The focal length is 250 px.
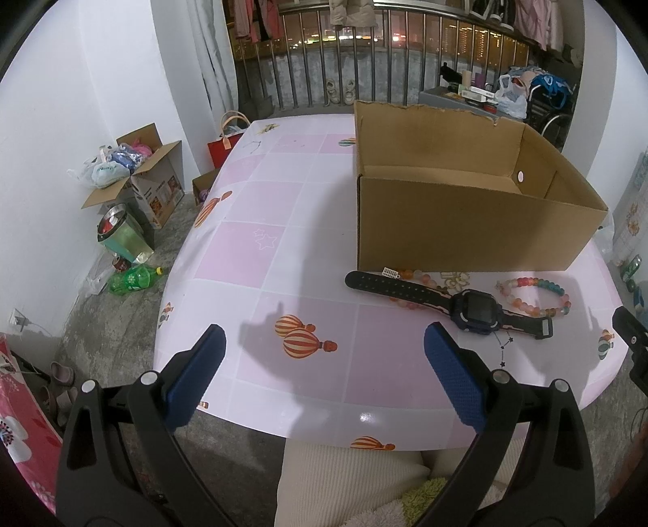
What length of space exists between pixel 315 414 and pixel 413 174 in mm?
351

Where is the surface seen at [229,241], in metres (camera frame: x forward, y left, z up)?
(0.304, 0.124, 0.022)

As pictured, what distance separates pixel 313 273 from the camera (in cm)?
26.2

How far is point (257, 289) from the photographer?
25.6cm

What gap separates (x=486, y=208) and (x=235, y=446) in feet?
2.495

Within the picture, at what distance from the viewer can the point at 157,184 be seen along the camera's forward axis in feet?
3.320

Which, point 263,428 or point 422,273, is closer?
point 263,428

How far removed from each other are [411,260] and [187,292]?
255 millimetres

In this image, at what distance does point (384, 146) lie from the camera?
13.84 inches

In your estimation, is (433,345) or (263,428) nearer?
(433,345)

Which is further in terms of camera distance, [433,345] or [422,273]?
[422,273]

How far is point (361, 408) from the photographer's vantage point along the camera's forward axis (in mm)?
175

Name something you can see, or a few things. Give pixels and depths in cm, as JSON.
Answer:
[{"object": "cardboard box", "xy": [465, 227], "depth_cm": 19.0}]

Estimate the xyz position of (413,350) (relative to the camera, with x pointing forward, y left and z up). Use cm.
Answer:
(20.0, -7.8, -8.1)

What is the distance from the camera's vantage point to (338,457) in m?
0.169

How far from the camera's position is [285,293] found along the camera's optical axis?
0.249 meters

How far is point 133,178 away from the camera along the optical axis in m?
0.838

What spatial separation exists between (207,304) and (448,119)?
16.22 inches
